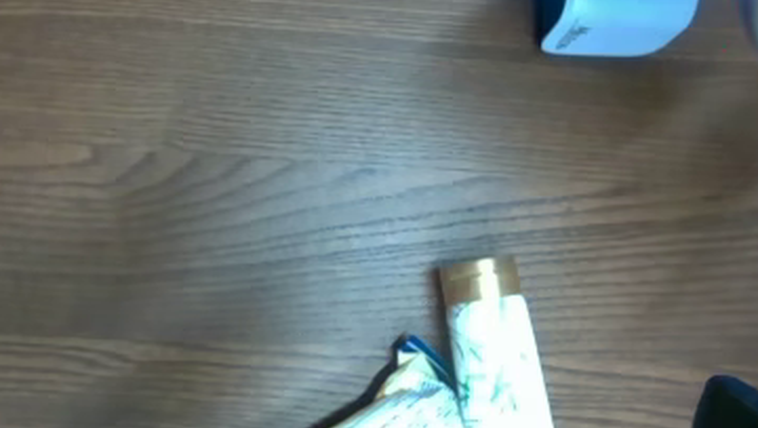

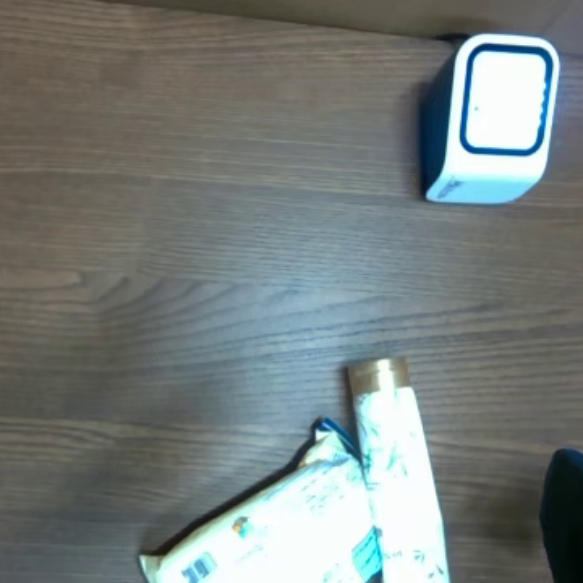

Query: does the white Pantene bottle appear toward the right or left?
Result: right
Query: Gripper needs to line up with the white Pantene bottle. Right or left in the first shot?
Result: right
